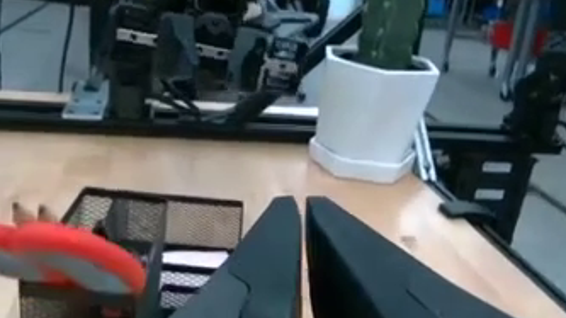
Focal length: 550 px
The z-distance from the camera to point <116, 53> is 492 millimetres.
The distance between the lens and point <468, 48> is 5587 millimetres.
Point <228, 230> lies at a distance from point <250, 138> of about 286 millimetres.
Point <544, 284> has a depth from the camera of 492 millimetres.
Along the camera's viewing axis, point <228, 230> is 466 millimetres out.
Relative to the camera, point <174, 284> sits at a depth of 353 millimetres.
